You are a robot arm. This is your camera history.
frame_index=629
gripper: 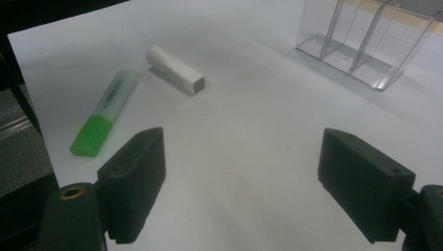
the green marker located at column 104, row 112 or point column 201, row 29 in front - The green marker located at column 104, row 112
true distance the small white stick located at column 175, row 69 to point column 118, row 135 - 10 cm
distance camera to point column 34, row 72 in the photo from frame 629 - 30 cm
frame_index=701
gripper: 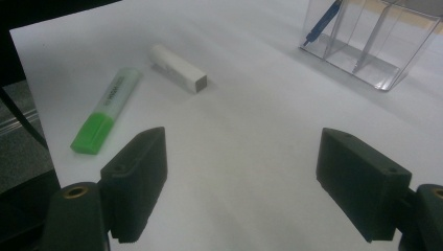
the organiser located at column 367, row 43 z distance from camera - 24 cm
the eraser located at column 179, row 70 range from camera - 26 cm
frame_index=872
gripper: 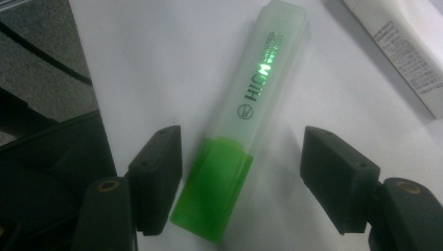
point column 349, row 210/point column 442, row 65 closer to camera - Point column 349, row 210
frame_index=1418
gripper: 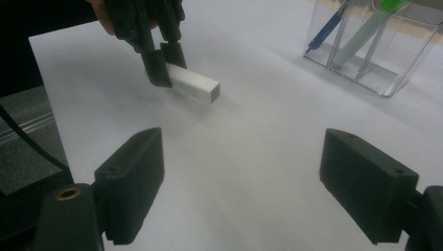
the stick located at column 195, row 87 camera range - 23 cm
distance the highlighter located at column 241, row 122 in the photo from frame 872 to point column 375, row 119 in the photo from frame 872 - 7 cm
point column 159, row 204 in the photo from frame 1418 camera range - 19 cm
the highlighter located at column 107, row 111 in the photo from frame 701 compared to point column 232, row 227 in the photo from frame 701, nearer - Point column 232, row 227 in the photo from frame 701
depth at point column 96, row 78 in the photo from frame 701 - 29 cm
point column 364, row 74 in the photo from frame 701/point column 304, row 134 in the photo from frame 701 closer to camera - Point column 304, row 134 in the photo from frame 701
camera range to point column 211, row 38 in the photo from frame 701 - 34 cm
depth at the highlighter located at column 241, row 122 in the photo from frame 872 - 10 cm
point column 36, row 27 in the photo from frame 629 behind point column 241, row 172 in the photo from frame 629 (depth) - 18 cm
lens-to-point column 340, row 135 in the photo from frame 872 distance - 11 cm
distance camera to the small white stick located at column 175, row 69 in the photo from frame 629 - 27 cm
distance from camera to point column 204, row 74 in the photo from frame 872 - 12 cm
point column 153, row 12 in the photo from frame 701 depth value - 40 cm
